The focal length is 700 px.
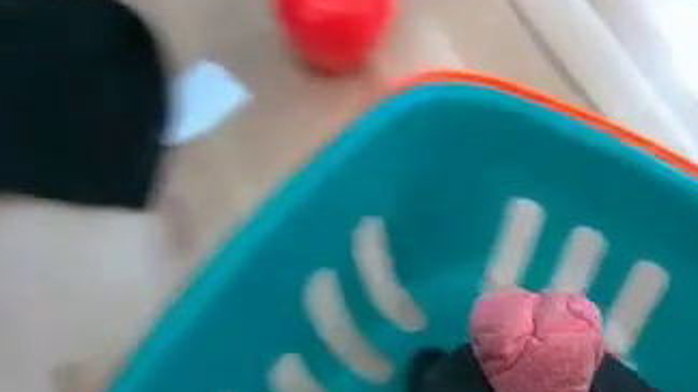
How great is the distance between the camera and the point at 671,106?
35.3cm

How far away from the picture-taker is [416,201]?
26.5 cm

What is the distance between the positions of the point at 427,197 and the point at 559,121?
0.058 m

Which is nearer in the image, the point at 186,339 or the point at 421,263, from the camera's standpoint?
the point at 186,339

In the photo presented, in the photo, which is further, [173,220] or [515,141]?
[173,220]

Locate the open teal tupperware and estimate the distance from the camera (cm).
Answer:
(332, 240), 24.1 cm

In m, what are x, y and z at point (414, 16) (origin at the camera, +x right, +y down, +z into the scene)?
(0.038, -0.099, 0.399)

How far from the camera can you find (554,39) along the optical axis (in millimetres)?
384

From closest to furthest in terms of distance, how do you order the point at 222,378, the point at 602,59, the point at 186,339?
the point at 186,339, the point at 222,378, the point at 602,59

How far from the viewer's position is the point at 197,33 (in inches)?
15.59

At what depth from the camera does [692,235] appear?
0.225 metres

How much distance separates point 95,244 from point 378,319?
0.420 feet

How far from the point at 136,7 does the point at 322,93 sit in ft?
0.383

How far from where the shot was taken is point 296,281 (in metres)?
0.232

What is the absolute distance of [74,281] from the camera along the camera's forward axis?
31.5cm

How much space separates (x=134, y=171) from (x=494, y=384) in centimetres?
27.9

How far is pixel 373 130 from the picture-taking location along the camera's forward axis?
9.07 inches

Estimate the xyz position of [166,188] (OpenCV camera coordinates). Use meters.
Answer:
(-0.080, -0.003, 0.339)
